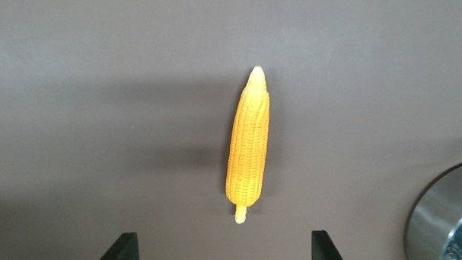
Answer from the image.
Could you work out the 3D offset from the gripper's fingertips to the corn? Three numbers please, in inches, along the camera axes: x right, y down, z forward.
0.6, -1.4, 8.2

